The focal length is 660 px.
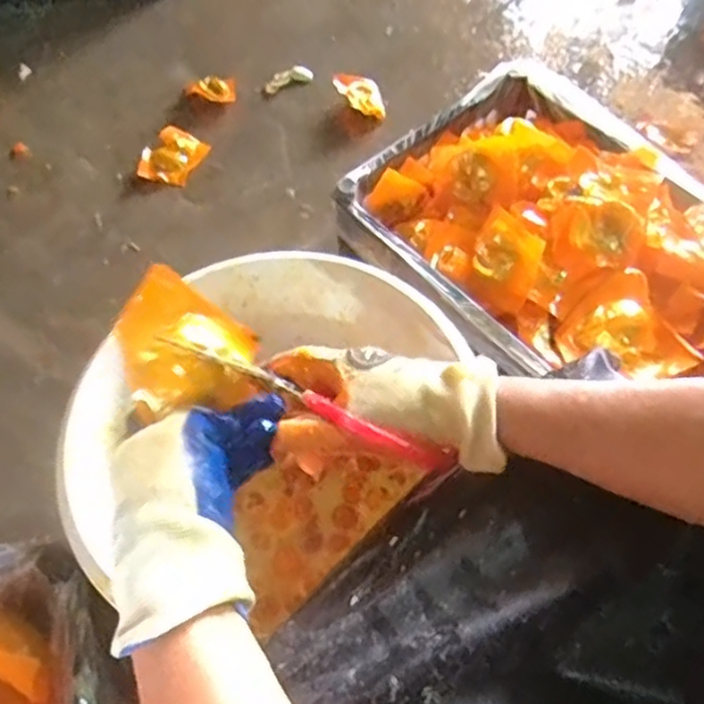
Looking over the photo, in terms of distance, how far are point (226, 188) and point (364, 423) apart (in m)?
0.798

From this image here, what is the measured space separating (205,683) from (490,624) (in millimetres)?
135

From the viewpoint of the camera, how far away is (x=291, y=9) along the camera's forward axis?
4.159 ft

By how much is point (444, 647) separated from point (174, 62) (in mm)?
1226

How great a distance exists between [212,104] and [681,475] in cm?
104.0

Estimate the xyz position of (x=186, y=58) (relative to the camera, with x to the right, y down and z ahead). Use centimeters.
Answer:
(-31.4, -55.6, 126.0)

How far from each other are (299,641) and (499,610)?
10.0 cm

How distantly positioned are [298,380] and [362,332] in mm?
231

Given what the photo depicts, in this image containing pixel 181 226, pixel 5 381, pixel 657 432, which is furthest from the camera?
pixel 181 226

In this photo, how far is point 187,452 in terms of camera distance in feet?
1.080

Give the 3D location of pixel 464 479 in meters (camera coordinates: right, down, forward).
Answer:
(0.064, 0.073, 0.381)

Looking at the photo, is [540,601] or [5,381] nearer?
[540,601]

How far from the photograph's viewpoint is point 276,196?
1064 mm

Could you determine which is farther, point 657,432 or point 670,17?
point 670,17

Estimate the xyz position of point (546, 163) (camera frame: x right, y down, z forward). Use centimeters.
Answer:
(21.1, -20.5, 72.2)

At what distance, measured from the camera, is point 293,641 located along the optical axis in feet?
1.094

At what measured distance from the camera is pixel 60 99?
3.936ft

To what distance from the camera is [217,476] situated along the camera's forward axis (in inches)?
13.25

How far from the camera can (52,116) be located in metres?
1.179

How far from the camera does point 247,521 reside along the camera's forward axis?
2.140ft

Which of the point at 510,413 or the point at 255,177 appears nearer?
the point at 510,413

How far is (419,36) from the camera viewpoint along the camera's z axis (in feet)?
3.962

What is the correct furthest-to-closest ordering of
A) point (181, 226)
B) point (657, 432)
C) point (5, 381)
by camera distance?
point (181, 226) → point (5, 381) → point (657, 432)
